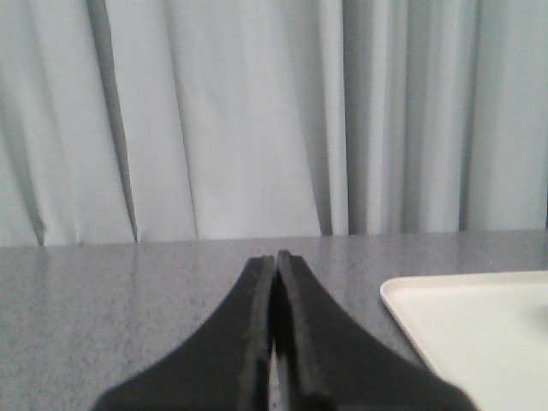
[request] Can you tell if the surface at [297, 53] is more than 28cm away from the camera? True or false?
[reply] true
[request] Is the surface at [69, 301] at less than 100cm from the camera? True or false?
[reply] true
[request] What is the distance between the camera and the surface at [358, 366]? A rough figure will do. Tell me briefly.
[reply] 7cm or so.
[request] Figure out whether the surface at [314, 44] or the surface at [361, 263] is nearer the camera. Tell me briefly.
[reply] Pretty sure it's the surface at [361, 263].
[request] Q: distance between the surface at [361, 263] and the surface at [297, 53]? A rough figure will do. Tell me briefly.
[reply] Roughly 31cm.
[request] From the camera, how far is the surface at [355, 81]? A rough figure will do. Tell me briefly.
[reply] That's 63cm.
